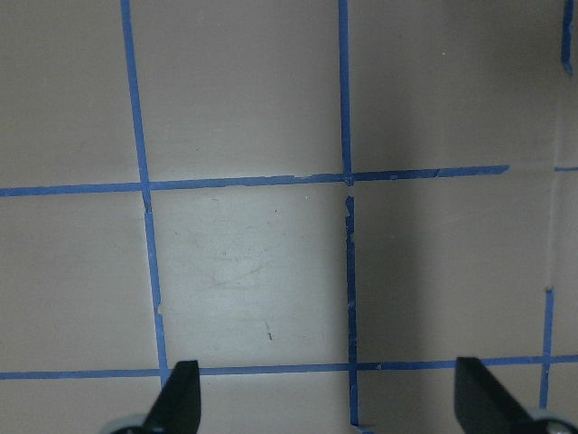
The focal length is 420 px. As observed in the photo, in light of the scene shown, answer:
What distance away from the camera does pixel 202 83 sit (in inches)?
18.37

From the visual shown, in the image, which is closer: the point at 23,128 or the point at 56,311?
the point at 23,128

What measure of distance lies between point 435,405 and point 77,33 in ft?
2.003

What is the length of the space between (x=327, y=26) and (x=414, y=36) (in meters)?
0.096

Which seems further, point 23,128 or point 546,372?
point 546,372

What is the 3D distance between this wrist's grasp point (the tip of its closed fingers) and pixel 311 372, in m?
0.387

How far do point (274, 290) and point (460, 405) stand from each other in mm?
375

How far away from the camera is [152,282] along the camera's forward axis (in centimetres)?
50.8

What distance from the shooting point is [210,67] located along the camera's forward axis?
1.521ft

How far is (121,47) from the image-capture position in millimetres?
462

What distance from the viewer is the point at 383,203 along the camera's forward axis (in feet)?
1.594

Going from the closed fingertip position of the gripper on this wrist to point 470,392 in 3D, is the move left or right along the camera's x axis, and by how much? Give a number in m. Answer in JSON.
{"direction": "right", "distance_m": 0.044}

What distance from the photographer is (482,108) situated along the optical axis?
1.527 feet

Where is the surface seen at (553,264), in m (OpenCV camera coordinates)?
(0.309, 0.054, 0.494)

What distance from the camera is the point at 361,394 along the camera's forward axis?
527 mm

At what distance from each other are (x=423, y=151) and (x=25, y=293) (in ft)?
1.659

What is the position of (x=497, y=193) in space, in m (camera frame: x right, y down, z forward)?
(0.236, -0.028, 0.481)

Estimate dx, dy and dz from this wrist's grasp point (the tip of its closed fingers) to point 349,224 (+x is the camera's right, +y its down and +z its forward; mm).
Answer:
(56, -50, 331)

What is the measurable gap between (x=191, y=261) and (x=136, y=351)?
0.451 ft

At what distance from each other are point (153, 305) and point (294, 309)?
0.565 feet

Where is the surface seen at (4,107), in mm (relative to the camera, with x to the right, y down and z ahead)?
(-326, -127, 475)

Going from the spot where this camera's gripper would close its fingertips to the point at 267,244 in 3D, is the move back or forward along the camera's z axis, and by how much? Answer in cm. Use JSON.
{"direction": "forward", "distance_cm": 33.6}

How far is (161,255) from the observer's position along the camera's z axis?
502mm

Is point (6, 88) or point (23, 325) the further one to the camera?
point (23, 325)

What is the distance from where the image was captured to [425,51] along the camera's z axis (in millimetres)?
457
